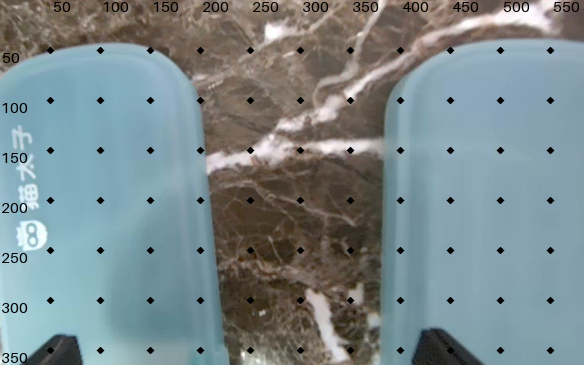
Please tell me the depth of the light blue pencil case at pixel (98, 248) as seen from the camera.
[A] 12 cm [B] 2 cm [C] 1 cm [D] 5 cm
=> [A]
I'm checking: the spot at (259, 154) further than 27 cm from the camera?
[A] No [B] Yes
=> [A]
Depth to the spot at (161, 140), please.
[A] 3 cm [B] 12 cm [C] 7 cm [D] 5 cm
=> [B]
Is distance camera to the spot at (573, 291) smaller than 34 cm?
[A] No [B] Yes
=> [B]
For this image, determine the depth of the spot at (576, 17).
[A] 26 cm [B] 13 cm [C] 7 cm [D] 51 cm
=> [B]
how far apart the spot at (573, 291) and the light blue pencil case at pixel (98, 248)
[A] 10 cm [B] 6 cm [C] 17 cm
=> [C]
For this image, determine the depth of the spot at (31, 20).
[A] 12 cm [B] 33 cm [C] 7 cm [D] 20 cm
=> [A]
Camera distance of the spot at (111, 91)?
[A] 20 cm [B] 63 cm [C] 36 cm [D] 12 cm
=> [D]
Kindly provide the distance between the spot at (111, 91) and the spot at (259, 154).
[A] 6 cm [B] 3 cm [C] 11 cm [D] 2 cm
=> [A]
